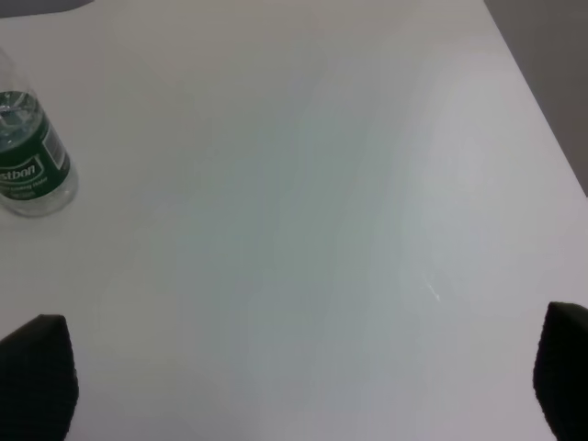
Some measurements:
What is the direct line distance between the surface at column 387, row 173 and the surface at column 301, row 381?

~19.0 centimetres

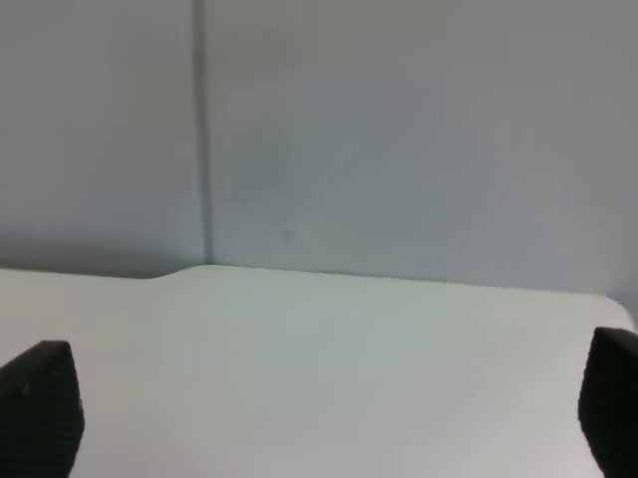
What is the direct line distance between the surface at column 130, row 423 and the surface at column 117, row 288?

~13.7 centimetres

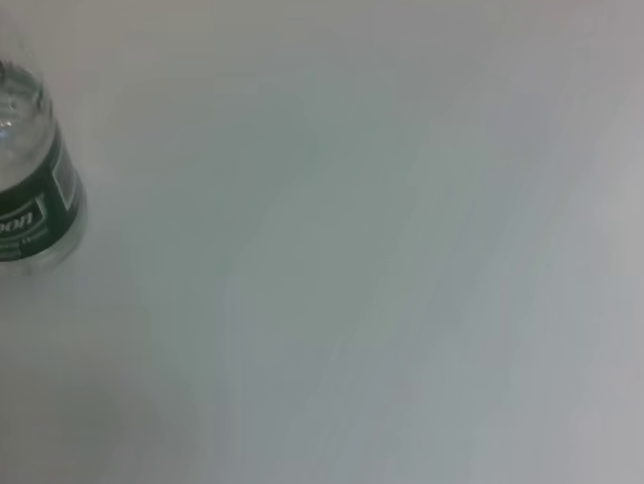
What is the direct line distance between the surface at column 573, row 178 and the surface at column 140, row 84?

~21.3 centimetres

